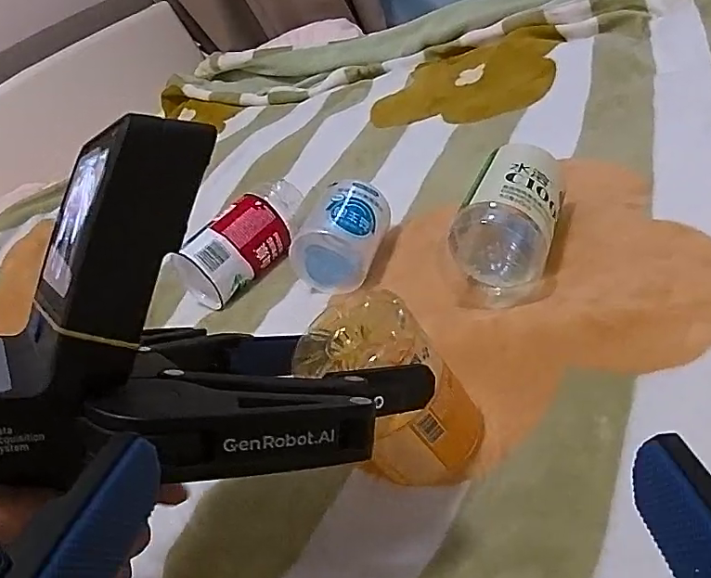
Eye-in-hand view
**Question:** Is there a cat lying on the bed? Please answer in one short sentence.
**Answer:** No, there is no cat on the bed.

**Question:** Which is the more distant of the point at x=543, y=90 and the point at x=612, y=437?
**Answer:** the point at x=543, y=90

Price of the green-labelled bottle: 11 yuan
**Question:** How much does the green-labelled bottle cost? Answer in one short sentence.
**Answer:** The green-labelled bottle costs 11 yuan.

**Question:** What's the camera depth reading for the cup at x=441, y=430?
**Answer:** 21.3 cm

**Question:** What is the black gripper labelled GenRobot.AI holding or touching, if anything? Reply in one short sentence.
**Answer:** It is gripping a clear plastic container with an orange label.

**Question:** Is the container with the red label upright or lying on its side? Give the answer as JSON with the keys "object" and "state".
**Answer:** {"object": "container with the red label", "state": "lying on its side"}

